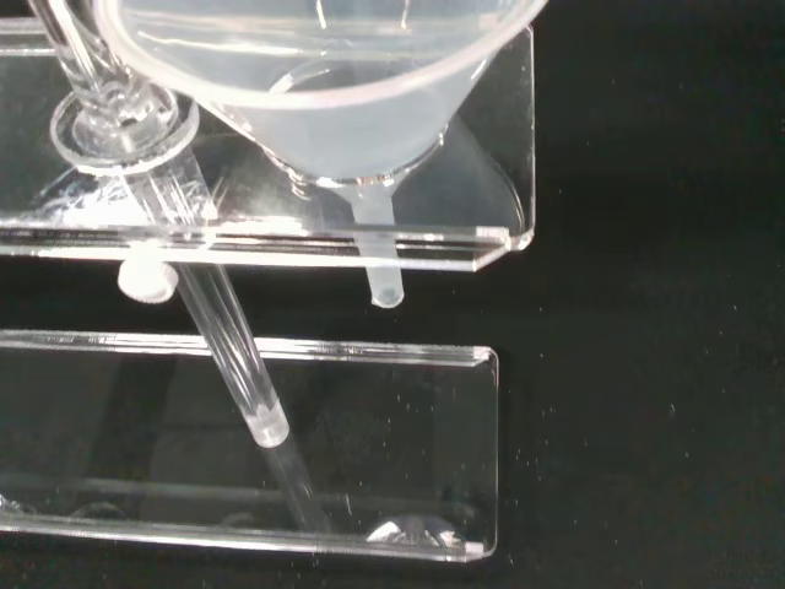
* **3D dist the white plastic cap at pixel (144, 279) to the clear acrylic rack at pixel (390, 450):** 6 in
